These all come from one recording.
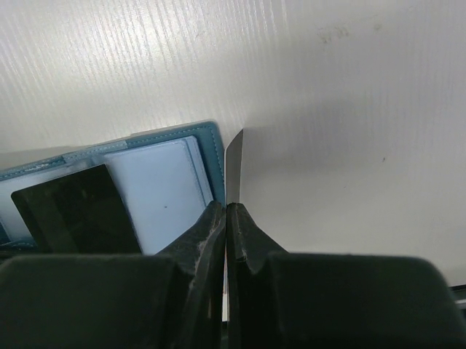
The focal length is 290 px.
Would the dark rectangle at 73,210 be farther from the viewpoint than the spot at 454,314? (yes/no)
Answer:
yes
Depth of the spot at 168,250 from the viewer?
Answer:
approx. 8.2 centimetres
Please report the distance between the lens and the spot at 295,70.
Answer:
approx. 17.5 centimetres
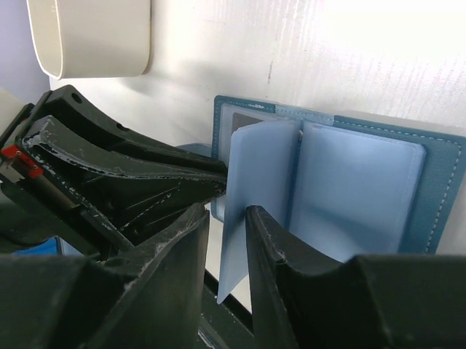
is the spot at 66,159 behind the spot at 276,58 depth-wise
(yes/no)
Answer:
no
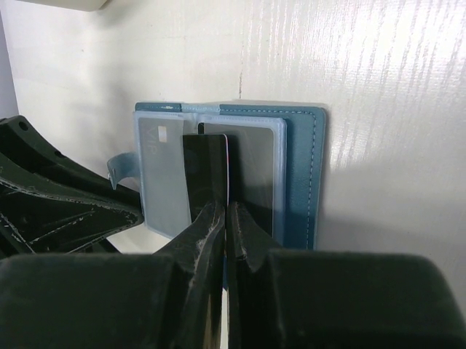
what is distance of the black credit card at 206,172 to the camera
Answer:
approx. 15.9 centimetres
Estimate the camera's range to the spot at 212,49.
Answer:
approx. 15.7 centimetres
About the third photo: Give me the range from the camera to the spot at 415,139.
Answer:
approx. 10.2 centimetres
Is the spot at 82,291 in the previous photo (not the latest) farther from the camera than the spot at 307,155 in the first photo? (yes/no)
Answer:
no
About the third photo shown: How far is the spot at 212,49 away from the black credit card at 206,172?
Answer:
approx. 6.8 centimetres
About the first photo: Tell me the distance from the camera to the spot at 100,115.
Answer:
approx. 18.1 centimetres
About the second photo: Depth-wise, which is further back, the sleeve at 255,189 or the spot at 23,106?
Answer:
the spot at 23,106
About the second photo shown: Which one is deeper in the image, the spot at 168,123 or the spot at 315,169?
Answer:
the spot at 168,123
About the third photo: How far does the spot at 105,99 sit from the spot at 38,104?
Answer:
approx. 24.4 centimetres
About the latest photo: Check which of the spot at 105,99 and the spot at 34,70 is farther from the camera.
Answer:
the spot at 34,70
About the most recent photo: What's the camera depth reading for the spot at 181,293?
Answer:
approx. 4.3 centimetres
